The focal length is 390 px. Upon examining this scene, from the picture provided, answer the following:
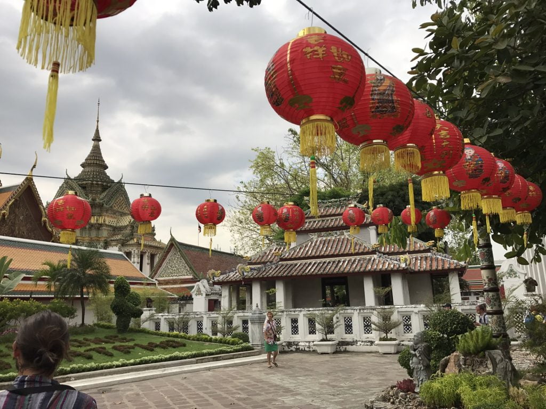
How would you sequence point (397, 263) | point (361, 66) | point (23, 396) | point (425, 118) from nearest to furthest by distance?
point (23, 396), point (361, 66), point (425, 118), point (397, 263)

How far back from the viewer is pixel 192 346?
14.1m

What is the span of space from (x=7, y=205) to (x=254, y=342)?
15.8 metres

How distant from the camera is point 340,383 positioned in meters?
8.52

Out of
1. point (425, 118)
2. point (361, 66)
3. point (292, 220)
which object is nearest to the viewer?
point (361, 66)

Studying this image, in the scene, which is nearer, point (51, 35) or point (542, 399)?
point (51, 35)

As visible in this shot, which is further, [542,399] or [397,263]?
[397,263]

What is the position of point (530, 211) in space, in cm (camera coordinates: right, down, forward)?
(459, 12, 692)

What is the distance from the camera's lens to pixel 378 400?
20.2ft

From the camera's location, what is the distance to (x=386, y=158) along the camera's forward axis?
13.0 ft

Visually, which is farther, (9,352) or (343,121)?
(9,352)

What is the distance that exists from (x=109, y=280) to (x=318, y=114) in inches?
815

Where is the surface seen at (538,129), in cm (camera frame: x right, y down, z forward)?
(410, -116, 599)

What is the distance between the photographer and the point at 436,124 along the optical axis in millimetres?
4625

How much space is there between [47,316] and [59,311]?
51.6 feet

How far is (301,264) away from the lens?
18031 mm

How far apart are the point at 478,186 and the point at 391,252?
42.0ft

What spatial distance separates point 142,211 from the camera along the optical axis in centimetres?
930

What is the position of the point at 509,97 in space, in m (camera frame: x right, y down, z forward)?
(3.46, -1.57, 5.67)

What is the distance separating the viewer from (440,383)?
5637 millimetres

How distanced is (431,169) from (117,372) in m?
9.94

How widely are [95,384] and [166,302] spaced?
13825 mm

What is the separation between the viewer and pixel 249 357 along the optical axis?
1330 cm
